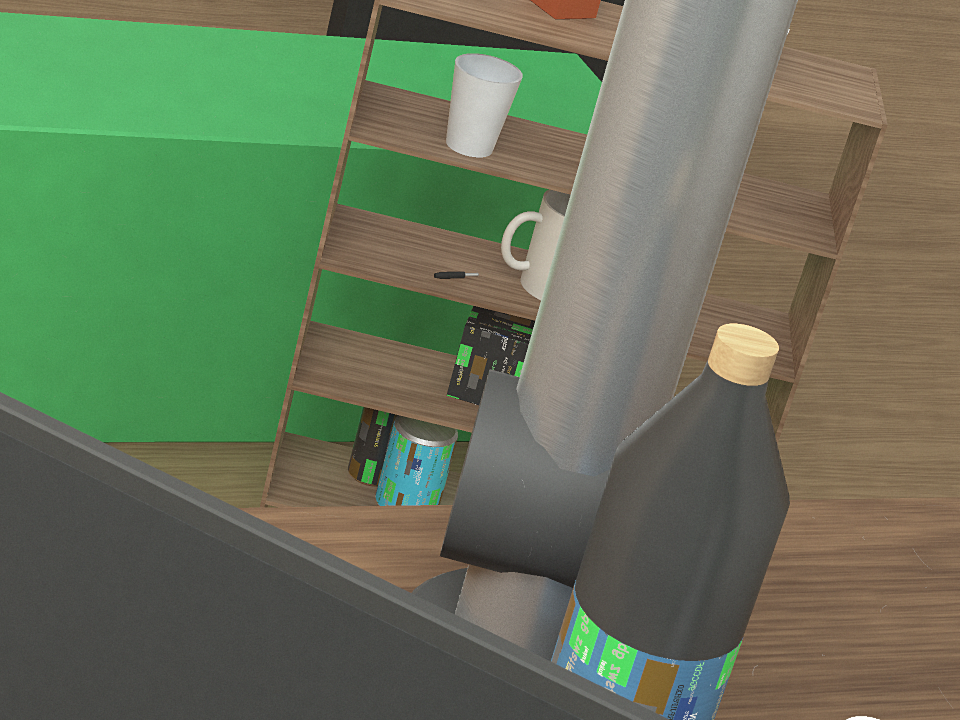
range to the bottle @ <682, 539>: 114.2 centimetres
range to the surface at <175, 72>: 299.8 centimetres
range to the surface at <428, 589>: 139.1 centimetres
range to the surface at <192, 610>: 78.6 centimetres
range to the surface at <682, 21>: 116.4 centimetres
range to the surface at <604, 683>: 118.9 centimetres
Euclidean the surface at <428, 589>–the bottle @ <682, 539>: 28.3 centimetres
